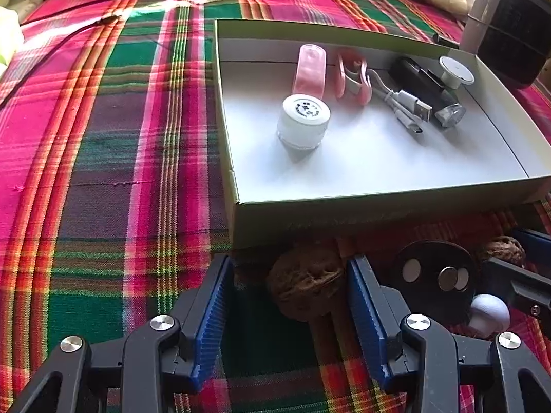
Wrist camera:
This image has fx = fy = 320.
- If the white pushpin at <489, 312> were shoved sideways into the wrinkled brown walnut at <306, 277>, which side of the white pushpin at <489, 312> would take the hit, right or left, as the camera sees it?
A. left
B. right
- A. left
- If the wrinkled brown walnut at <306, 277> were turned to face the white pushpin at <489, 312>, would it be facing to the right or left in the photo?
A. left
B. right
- B. right
